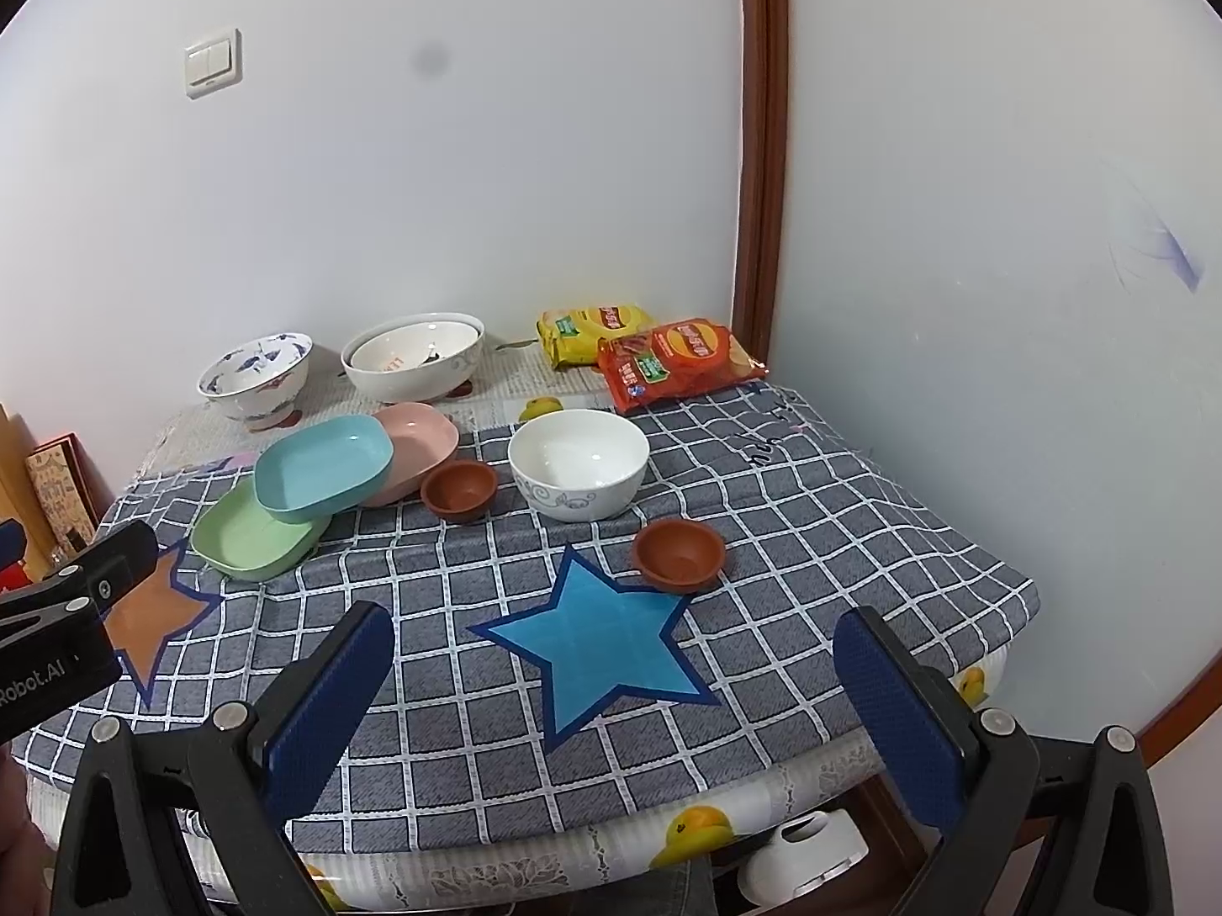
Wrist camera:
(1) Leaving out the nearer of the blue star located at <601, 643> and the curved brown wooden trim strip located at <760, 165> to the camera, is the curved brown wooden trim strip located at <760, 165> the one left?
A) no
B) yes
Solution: B) yes
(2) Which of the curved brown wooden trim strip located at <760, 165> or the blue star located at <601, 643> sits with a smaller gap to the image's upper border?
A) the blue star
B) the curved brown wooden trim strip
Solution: B) the curved brown wooden trim strip
